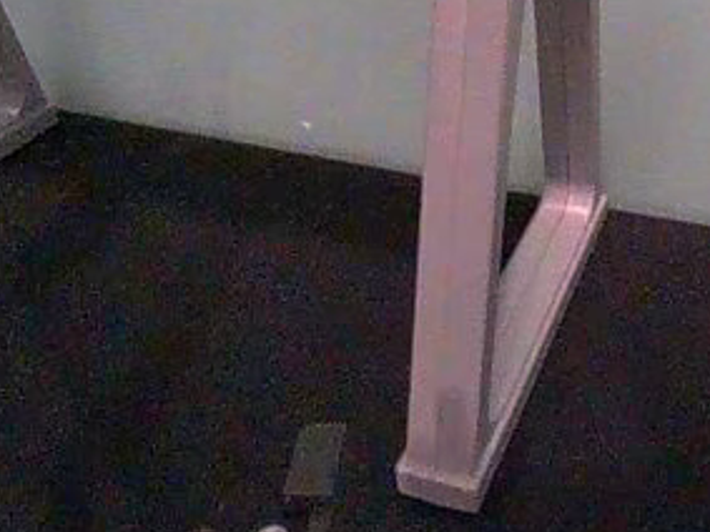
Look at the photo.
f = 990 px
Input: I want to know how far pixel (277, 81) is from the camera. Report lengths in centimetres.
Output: 46 centimetres
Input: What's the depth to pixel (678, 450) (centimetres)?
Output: 31 centimetres
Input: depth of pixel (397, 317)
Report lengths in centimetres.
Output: 37 centimetres
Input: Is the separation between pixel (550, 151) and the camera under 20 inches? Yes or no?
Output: Yes
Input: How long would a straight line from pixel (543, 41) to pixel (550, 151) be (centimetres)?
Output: 5 centimetres
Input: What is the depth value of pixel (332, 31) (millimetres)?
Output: 437 millimetres
